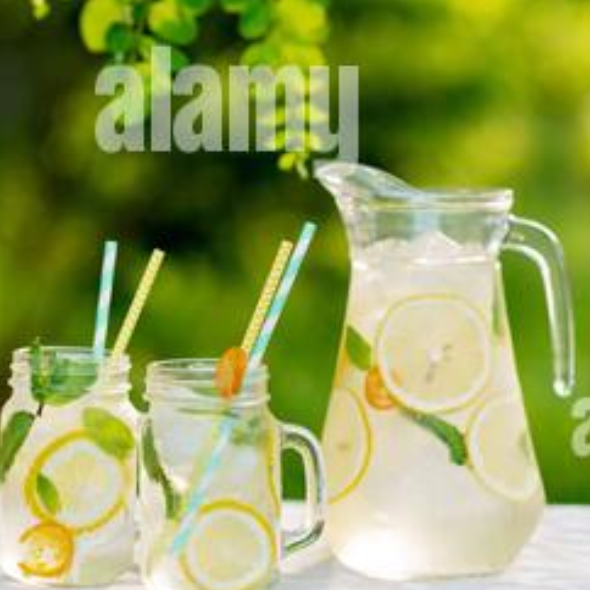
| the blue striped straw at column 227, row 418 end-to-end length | 0.6 ft |
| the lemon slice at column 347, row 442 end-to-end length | 0.2 ft |
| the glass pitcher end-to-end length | 0.7 ft |
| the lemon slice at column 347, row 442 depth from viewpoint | 5.2 ft |
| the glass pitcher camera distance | 5.1 ft |
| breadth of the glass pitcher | 0.4 ft |
